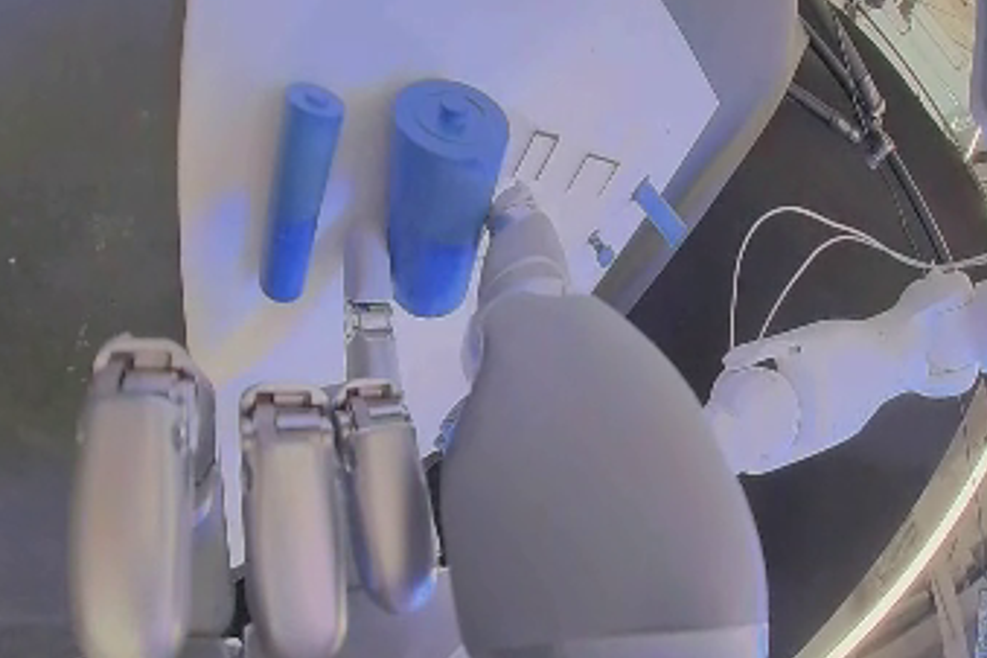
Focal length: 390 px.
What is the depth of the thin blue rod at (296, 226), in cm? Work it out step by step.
Actual span ≈ 5.0 cm
Edge pixels: (285, 302), (317, 89)
Span in the image = √((317 − 285)² + (302 − 89)²) = 215 px
Distance from the camera = focal length × actual span ÷ span in the image = 390 × 5.0 ÷ 215 = 9.1 cm
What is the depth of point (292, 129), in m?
0.08
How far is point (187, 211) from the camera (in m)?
0.09
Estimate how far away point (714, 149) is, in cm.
37.9
